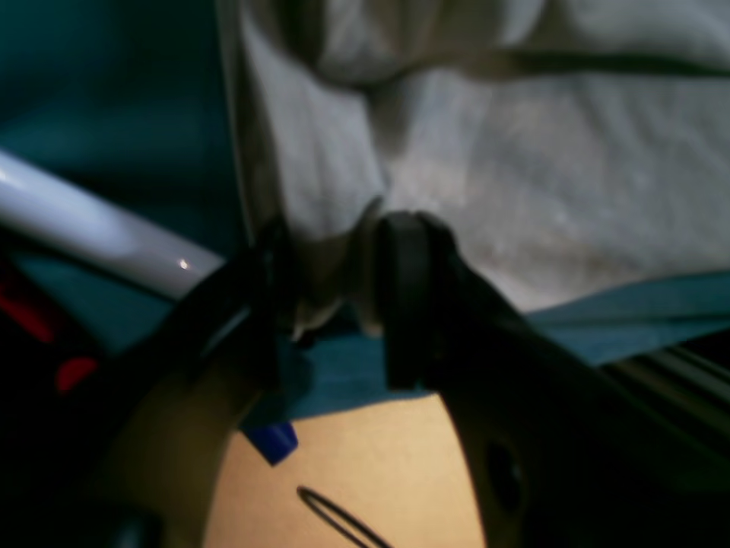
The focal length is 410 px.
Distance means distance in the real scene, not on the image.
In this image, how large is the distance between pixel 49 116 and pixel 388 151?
0.091 metres

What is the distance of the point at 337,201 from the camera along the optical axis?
0.108 meters

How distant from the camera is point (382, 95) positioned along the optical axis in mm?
118

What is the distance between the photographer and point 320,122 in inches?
4.28

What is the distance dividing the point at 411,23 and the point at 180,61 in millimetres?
62

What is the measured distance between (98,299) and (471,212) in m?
0.112

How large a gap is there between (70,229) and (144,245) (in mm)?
17

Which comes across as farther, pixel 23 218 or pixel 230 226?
pixel 230 226

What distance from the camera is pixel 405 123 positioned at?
4.74 inches

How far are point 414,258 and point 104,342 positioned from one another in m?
0.086

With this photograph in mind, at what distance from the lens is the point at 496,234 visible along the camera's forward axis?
0.139 meters

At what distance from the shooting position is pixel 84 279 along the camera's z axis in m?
0.108

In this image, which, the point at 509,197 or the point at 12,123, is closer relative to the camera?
the point at 12,123

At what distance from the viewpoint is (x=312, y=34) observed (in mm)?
105

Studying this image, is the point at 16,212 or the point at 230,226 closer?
the point at 16,212

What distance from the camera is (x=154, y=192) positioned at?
11.6 cm

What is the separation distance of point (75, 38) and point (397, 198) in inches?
3.64

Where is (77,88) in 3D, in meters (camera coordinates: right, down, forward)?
(-0.075, -0.048, 0.104)

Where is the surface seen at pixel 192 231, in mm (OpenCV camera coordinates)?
(-52, -13, 122)

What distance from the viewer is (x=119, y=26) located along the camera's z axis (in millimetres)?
103

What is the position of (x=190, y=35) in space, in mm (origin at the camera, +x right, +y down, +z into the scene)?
(-46, -63, 107)
